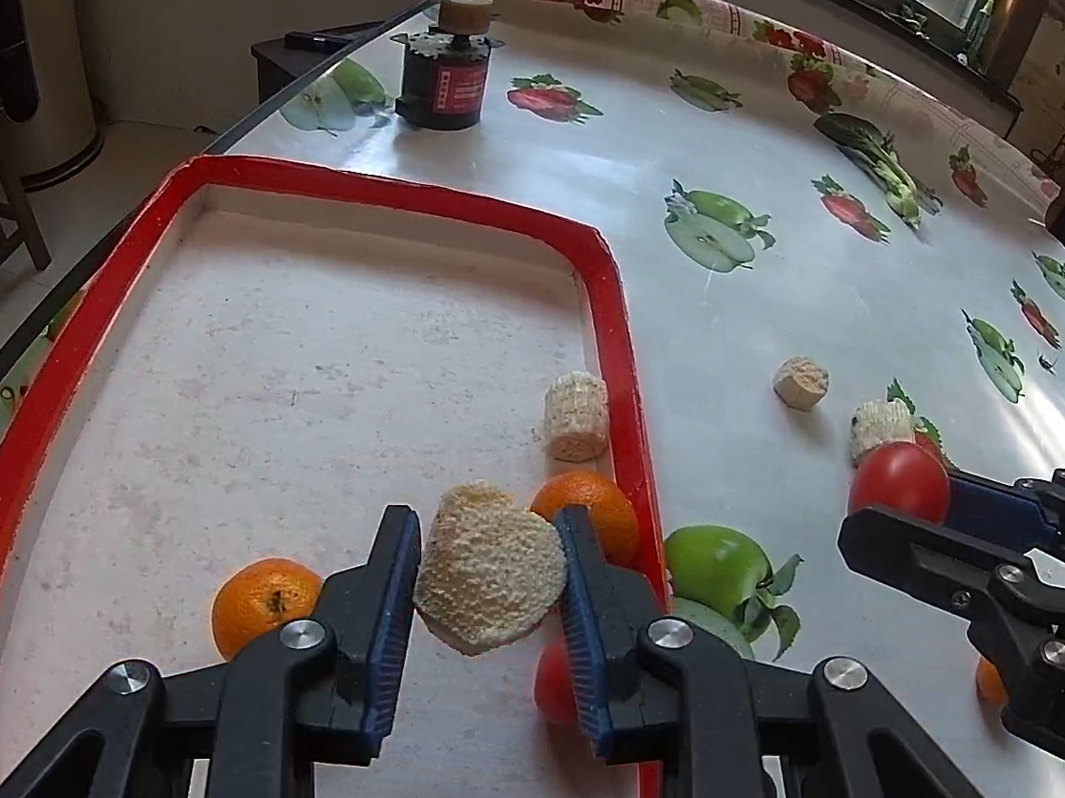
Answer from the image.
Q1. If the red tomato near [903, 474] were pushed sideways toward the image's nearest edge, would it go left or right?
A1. right

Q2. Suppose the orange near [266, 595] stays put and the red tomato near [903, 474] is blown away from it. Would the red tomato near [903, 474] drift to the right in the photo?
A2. yes

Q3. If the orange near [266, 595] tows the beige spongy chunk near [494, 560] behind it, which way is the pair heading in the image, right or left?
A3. left

